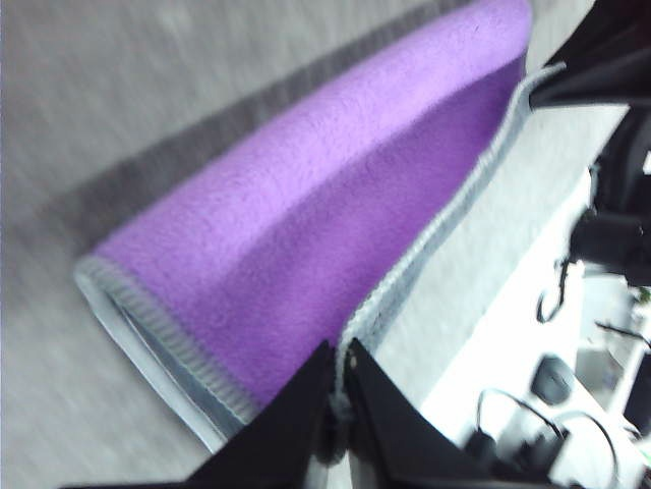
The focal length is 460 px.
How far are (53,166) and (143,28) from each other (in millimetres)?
45

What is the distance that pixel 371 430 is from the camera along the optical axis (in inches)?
3.16

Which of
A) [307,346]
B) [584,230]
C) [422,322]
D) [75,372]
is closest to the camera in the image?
[75,372]

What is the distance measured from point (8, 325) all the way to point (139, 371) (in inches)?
1.68

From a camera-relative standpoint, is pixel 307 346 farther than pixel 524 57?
No

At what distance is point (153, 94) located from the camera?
133mm

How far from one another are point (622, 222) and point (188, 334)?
522mm

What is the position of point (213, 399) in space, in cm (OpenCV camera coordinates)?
(-4.4, 5.5, 16.3)

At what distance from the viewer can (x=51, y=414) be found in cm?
13.4

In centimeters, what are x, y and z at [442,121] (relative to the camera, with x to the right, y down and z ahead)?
(5.1, -5.9, 22.6)

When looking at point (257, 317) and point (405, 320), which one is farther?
point (405, 320)

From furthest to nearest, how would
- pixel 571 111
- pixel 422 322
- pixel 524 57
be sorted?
pixel 571 111, pixel 422 322, pixel 524 57

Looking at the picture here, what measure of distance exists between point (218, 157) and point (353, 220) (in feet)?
0.201

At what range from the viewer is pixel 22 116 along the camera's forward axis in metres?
0.111

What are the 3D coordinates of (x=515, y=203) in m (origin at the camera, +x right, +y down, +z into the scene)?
(0.144, -0.033, 0.377)

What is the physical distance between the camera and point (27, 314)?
123mm

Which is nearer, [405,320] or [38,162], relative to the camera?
[38,162]

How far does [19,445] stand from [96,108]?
96 millimetres

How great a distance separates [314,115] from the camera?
171 mm

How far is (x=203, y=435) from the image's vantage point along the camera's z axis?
173mm

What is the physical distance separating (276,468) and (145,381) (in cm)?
10.2

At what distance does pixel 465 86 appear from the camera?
9.17 inches

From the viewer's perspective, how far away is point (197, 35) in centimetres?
13.8
